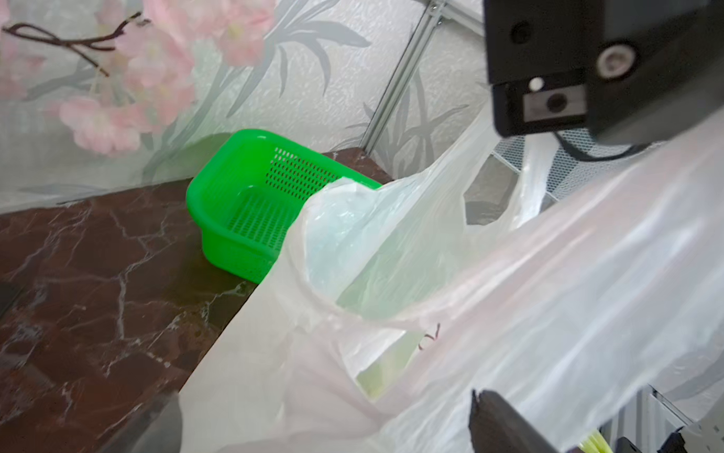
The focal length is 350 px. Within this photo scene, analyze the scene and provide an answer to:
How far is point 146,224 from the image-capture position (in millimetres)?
471

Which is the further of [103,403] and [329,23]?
[329,23]

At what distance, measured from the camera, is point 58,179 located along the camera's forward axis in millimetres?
440

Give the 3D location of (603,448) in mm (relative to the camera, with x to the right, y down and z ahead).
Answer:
(223, 193, 363)

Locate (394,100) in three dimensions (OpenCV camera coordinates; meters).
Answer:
(0.082, -0.313, 0.933)

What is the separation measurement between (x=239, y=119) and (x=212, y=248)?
0.274 meters

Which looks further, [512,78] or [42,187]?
[42,187]

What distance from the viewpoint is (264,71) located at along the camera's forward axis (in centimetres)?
59.5

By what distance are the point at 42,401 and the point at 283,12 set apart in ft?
1.834

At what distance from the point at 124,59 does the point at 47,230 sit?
0.326m

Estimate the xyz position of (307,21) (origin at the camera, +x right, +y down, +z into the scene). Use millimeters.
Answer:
(-96, -336, 595)

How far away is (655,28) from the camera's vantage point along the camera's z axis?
0.088m

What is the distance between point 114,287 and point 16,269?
9.9cm

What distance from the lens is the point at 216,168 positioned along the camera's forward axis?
47.5cm

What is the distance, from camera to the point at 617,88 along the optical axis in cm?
9.2

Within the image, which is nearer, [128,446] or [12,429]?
[128,446]

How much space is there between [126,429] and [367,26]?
778mm

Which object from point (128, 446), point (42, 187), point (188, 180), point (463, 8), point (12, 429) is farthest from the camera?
point (463, 8)

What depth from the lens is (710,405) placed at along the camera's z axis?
74.6cm

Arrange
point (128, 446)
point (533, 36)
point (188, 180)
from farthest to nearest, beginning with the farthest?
point (188, 180)
point (533, 36)
point (128, 446)

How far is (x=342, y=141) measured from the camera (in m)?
0.933

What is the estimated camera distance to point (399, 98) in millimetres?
940

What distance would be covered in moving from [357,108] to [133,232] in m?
0.601
